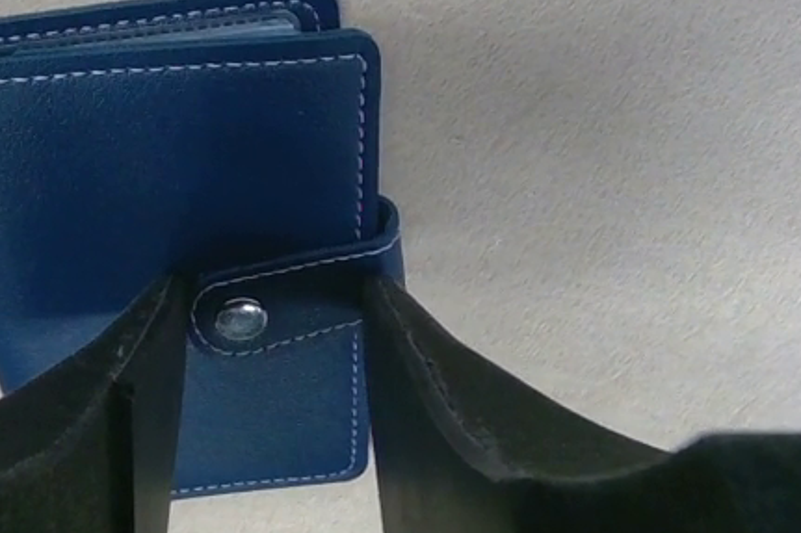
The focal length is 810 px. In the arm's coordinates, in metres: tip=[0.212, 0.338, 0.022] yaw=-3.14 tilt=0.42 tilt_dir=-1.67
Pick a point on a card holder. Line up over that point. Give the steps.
Card holder: at (144, 132)
Spot straight below the gripper: (273, 292)
Error right in the image ≈ -0.021 m
Error up in the image ≈ 0.033 m
Image right, in the arm's axes = (cos(yaw), sin(yaw)) = (cos(-3.14), sin(-3.14)) = (-1.000, -0.002)
Image up, in the arm's axes = (-sin(yaw), cos(yaw)) = (0.002, -1.000)
Move = error right × image right + error up × image up = -0.021 × (-1.000, -0.002) + 0.033 × (0.002, -1.000) = (0.021, -0.033) m
Target = tip + move = (0.212, 0.338) + (0.021, -0.033) = (0.233, 0.305) m
Distance to move = √(0.021² + (-0.033)²) = 0.039 m
Lined up already (within 0.02 m)? 0.039 ≥ 0.02, so no
